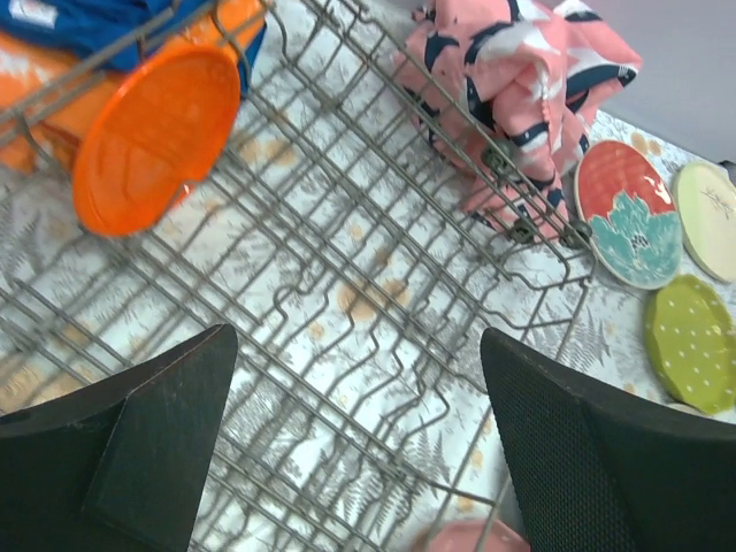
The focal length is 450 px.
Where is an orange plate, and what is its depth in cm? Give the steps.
Position in the image: (156, 138)
Endpoints: (86, 227), (224, 53)
Size in the image = √((224 − 86)² + (227 − 53)²) = 222 px
Physical size ≈ 14.3 cm
Distance = focal length × physical size / size in the image = 450 × 14.3 / 222 = 29.0 cm
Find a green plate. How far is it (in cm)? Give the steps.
Position in the image: (691, 339)
Endpoints: (690, 275), (690, 405)
Size in the image = 405 − 275 = 130 px
Physical size ≈ 18.8 cm
Distance = focal length × physical size / size in the image = 450 × 18.8 / 130 = 65.1 cm
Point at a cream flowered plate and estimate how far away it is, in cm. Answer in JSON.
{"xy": [704, 190], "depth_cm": 74.9}
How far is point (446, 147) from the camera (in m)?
0.497
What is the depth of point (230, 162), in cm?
40.5
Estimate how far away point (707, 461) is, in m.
0.051
